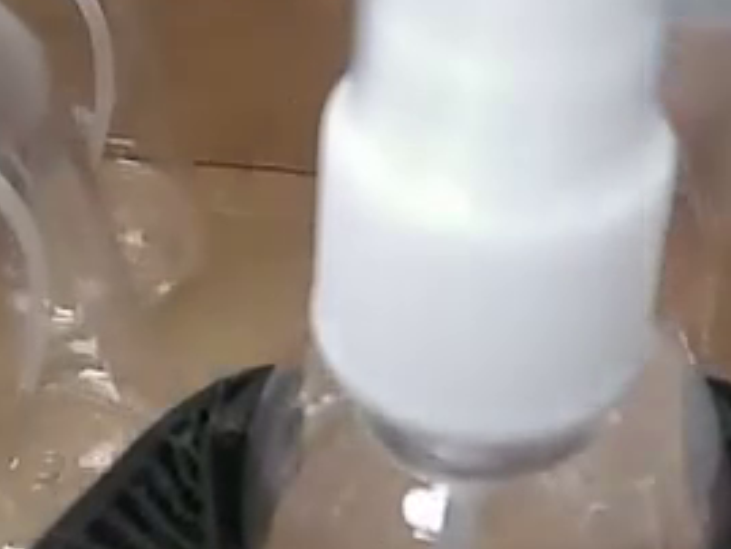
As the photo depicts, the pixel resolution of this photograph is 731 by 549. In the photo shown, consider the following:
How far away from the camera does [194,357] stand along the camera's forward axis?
220 millimetres

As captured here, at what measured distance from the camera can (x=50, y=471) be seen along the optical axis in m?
0.21

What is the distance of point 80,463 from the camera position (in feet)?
0.69

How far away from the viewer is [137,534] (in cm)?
10.2

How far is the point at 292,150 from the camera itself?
0.24 m

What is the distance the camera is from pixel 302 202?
9.36 inches

